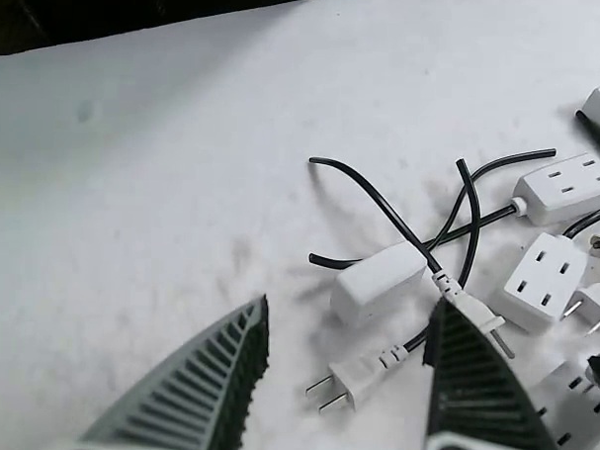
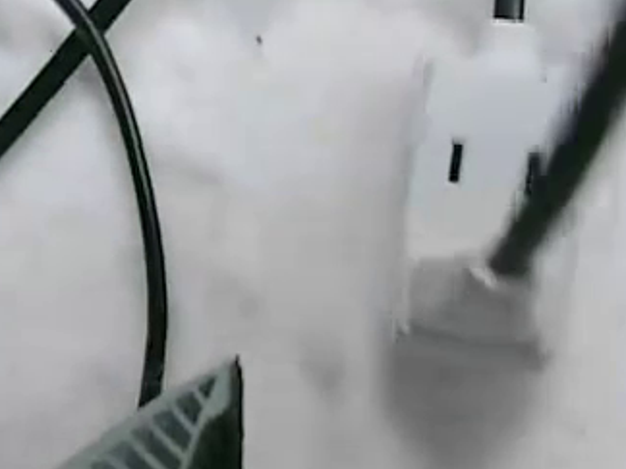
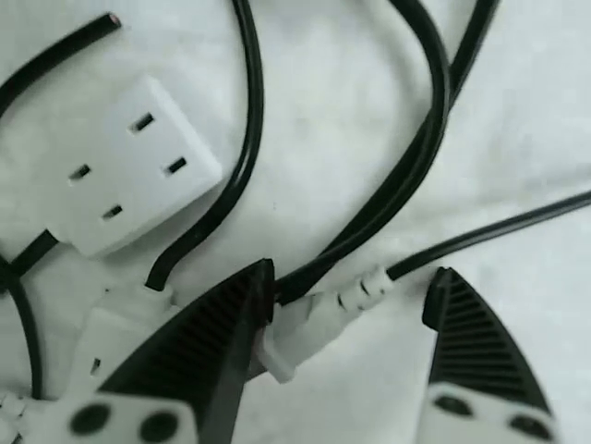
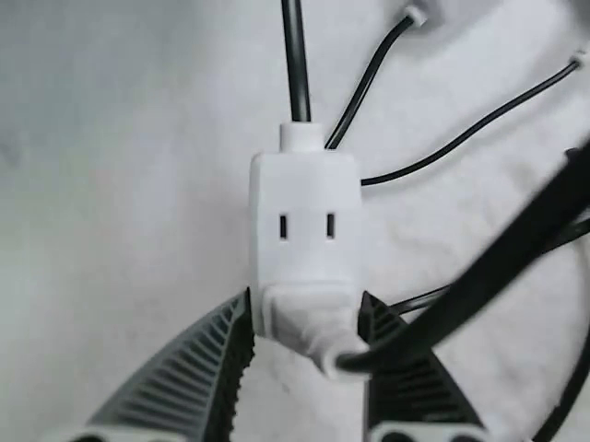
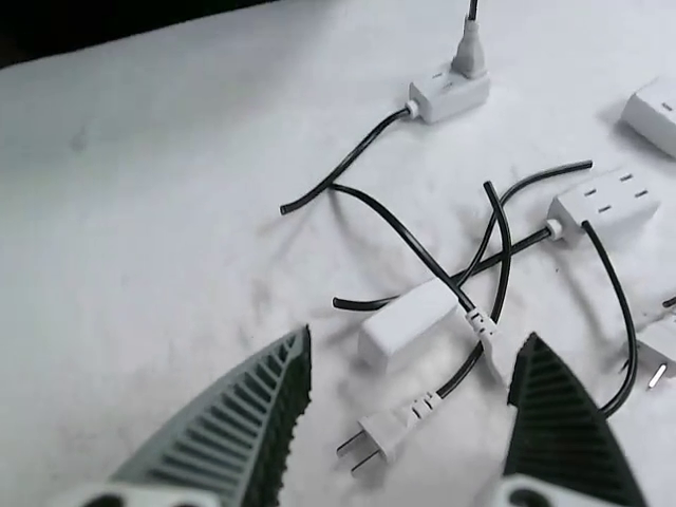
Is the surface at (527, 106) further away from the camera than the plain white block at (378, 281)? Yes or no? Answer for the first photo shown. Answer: Yes
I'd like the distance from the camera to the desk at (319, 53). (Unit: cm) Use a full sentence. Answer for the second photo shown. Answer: Along the camera's viewing axis, the desk at (319, 53) is 15 cm out.
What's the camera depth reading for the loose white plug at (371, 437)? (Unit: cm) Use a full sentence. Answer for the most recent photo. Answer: The depth of the loose white plug at (371, 437) is 20 cm.
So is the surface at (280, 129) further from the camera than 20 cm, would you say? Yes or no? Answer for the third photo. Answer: No
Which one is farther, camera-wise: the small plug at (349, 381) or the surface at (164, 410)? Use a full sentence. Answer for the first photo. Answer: Between the small plug at (349, 381) and the surface at (164, 410), the object deeper in the scene is the small plug at (349, 381).
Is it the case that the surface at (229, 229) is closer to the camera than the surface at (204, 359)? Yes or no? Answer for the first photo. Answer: No
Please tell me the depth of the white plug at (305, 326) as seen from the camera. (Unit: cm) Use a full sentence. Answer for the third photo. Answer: The camera's distance to the white plug at (305, 326) comes out to 12 cm.
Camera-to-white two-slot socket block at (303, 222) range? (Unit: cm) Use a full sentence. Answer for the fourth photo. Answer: From the look of it, the white two-slot socket block at (303, 222) is 11 cm from the camera.
